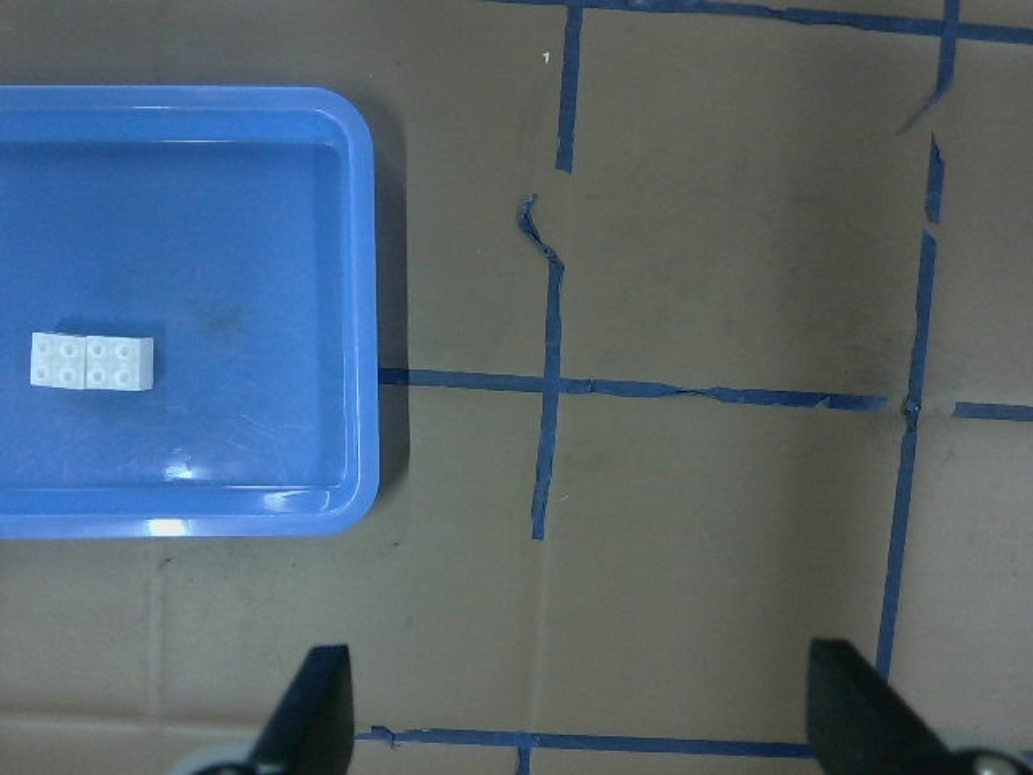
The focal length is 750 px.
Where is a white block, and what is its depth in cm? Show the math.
Pixel: (58, 354)
Endpoints: (31, 360), (84, 360)
Span in the image = 84 − 31 = 53 px
Physical span ≈ 3.3 cm
Depth = focal length × physical span / span in the image = 750 × 3.3 / 53 = 46.7 cm
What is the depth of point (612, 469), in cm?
48.8
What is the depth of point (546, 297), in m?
0.48
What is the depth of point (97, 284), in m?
0.47
